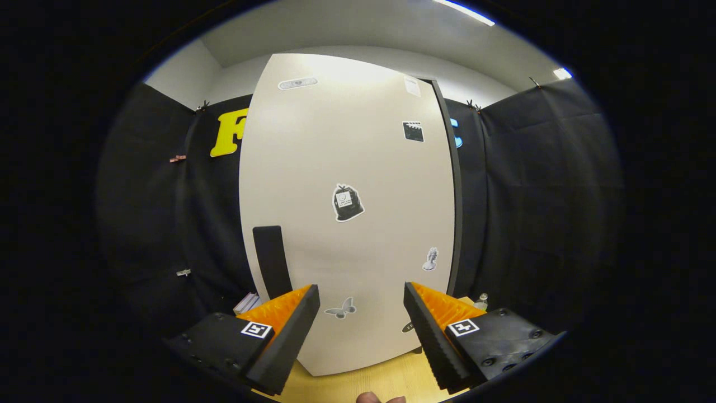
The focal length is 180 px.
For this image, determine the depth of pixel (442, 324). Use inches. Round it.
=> Somewhere near 3 inches.
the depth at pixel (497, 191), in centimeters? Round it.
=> Estimated at 82 centimeters.
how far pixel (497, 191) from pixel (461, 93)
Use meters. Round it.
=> Close to 0.78 meters.
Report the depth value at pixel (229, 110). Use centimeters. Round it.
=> I'd say 67 centimeters.
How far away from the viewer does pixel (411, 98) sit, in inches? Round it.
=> I'd estimate 11 inches.
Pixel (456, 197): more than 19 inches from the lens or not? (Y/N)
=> N.
